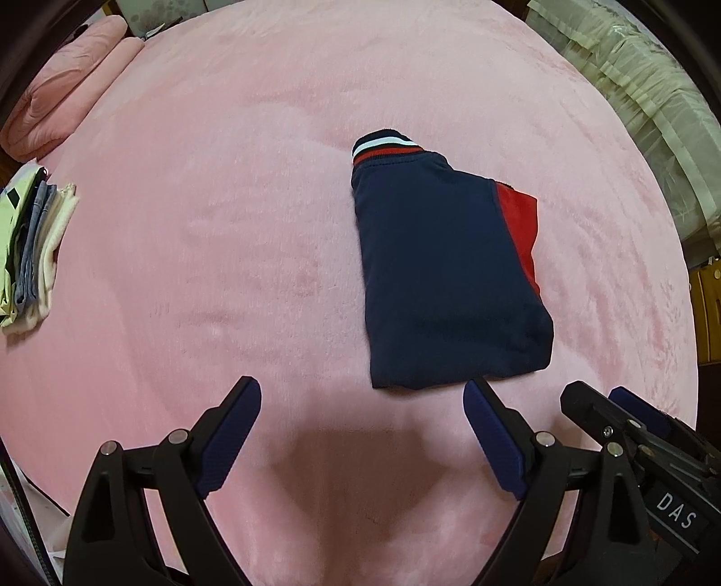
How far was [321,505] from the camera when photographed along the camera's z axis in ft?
0.663

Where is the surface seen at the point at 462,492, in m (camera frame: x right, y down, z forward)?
(0.093, 0.166, 0.199)

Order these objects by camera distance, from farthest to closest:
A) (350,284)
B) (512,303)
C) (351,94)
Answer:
(351,94), (350,284), (512,303)

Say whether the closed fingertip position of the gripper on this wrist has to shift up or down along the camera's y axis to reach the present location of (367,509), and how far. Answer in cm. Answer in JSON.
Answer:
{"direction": "down", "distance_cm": 14.1}

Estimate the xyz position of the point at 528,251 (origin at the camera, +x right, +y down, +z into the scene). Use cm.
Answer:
(14.6, -4.8, 20.7)

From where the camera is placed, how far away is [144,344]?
0.242m

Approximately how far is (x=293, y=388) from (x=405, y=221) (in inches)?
6.51

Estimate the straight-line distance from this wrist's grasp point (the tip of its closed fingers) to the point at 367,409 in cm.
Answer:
10.4

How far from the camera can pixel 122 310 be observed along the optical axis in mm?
251

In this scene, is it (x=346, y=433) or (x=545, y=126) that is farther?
(x=545, y=126)

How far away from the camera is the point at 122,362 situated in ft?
0.781

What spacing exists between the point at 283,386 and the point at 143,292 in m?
0.206

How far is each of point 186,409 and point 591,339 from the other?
419 millimetres

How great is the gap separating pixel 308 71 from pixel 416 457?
54.6cm

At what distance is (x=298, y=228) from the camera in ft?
0.848

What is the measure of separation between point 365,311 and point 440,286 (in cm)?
7.1

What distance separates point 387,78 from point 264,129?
20.8 centimetres

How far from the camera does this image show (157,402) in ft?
0.749

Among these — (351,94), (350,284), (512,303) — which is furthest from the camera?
(351,94)

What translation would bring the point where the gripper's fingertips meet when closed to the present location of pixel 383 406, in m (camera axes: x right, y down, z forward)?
(0.020, 0.047, 0.091)

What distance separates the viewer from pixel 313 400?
0.736 feet

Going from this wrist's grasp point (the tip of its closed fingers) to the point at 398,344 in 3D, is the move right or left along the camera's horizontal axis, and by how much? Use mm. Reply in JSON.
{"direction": "right", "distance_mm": 28}

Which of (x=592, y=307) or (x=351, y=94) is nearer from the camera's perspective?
(x=592, y=307)

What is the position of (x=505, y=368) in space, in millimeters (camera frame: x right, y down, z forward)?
(117, 48, 198)

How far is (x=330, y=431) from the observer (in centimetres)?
22.0

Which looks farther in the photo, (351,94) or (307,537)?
(351,94)

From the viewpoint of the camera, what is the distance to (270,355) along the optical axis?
0.766 feet
